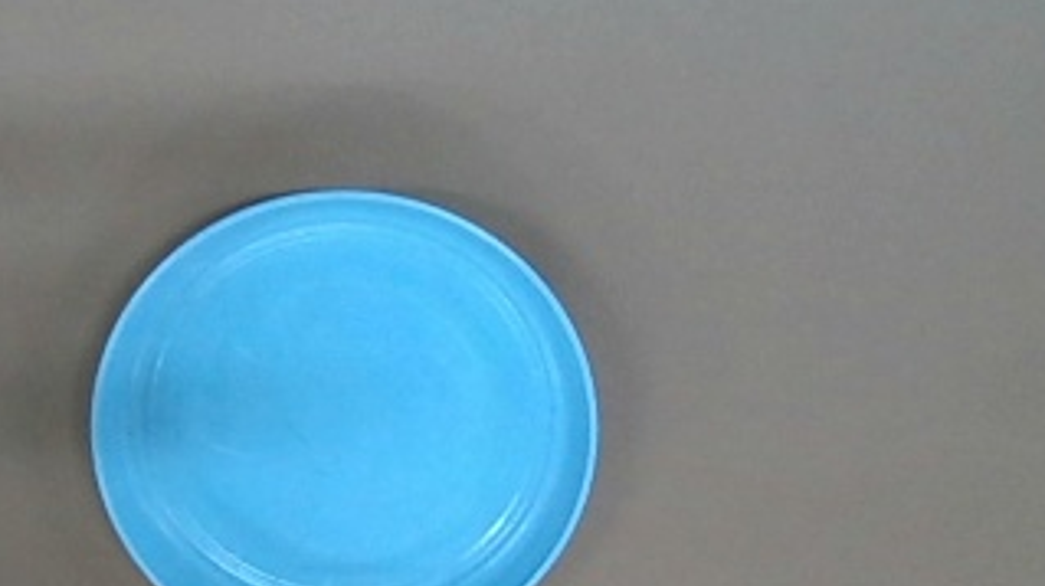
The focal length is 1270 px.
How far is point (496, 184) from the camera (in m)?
0.491
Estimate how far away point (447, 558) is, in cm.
52.9
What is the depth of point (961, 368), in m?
0.509
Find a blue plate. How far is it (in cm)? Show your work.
Pixel: (345, 397)
Edges: (93, 427), (594, 427)
Size in pixels = 594 - 93 = 501 px
Actual size ~ 19.6 cm
Distance = focal length * actual size / size in pixels = 1270 * 19.6 / 501 = 49.7 cm
